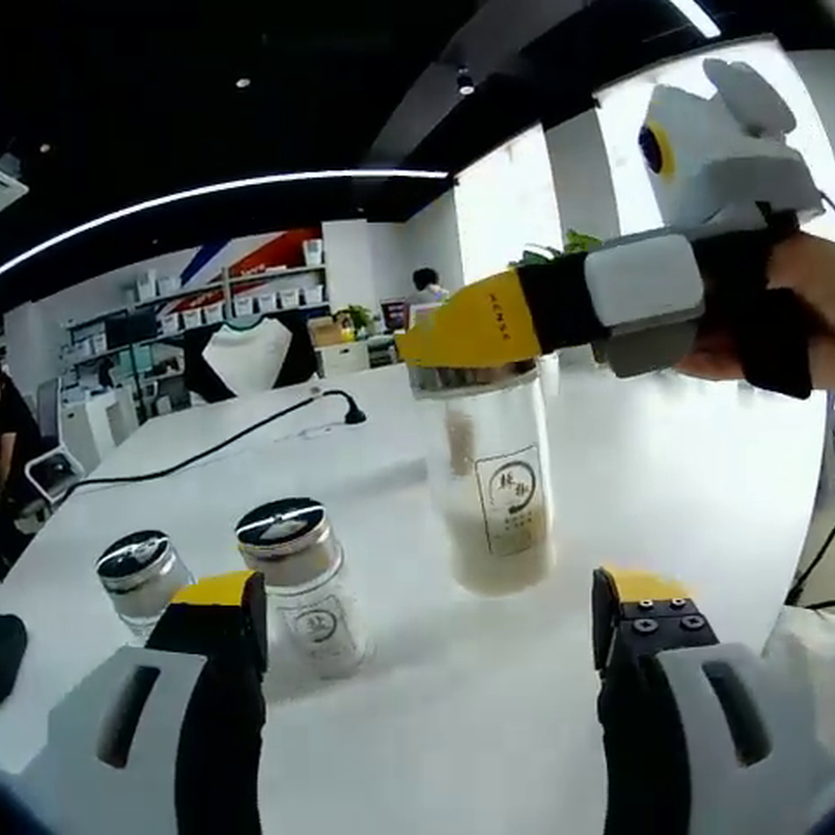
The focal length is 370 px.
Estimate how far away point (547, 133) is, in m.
2.342
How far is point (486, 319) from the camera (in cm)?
10.3
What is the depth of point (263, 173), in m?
3.119
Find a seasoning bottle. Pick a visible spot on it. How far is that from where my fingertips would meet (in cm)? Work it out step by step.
Where the fingertips would meet: at (425, 554), depth ≈ 12.4 cm
Seasoning bottle: at (484, 434), depth ≈ 13.0 cm
Forward = object depth - fingertip depth = 13.0 - 12.4 = 0.6 cm
Right of the fingertips ≈ 2.1 cm
Down from the fingertips ≈ -4.3 cm
Distance = √(forward² + right² + down²) = √(0.6² + 2.1² + (-4.3)²) = 4.8 cm
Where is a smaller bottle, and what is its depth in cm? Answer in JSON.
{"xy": [287, 540], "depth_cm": 12.9}
